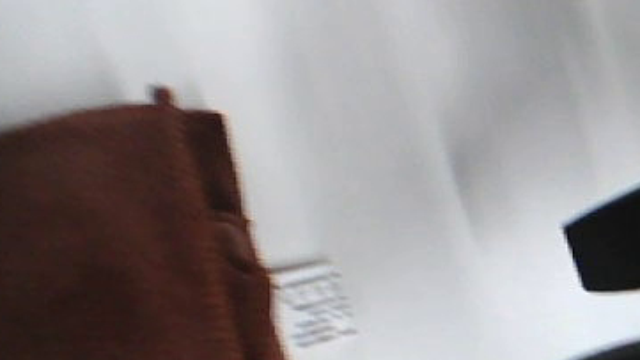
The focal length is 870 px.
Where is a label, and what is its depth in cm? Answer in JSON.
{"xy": [311, 302], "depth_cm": 27.3}
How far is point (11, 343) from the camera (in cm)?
22.4
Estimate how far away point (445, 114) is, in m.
0.310
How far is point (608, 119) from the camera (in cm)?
35.7
